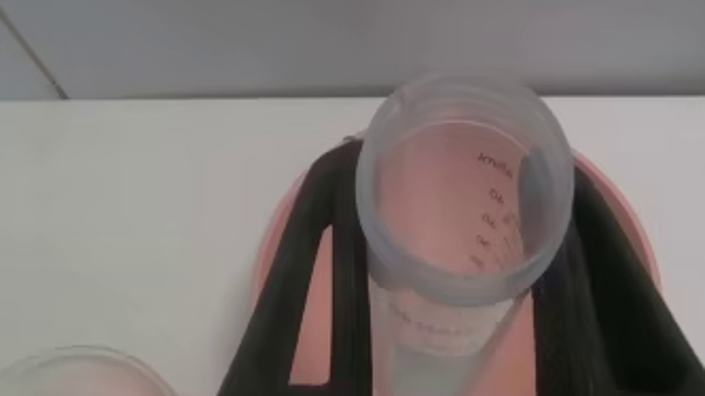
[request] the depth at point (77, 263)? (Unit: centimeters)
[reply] 35.0 cm or so.
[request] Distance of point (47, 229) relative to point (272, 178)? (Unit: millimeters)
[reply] It comes to 118 mm.
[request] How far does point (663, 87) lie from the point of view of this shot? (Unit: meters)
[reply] I'd estimate 0.366 m.
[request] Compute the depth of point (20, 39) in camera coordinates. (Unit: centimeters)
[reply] 35.6 cm, roughly.
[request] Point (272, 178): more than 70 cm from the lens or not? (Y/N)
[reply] N
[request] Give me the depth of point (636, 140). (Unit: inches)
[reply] Close to 13.9 in.
